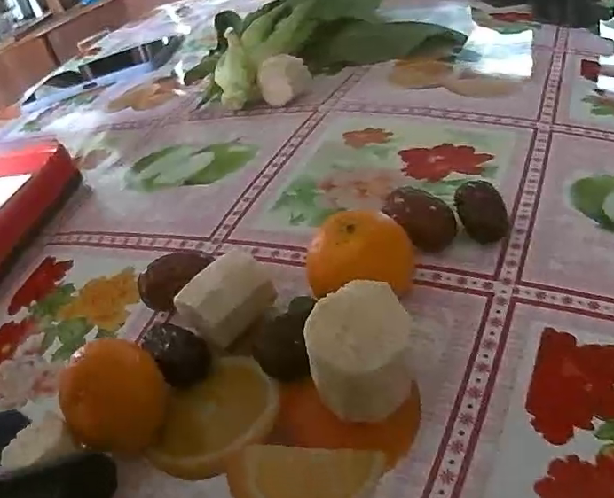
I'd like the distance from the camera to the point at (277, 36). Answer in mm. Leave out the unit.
342
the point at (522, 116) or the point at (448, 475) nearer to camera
point at (448, 475)
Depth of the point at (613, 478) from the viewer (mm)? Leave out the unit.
117
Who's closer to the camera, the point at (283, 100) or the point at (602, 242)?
point at (602, 242)
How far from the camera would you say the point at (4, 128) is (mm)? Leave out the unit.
500
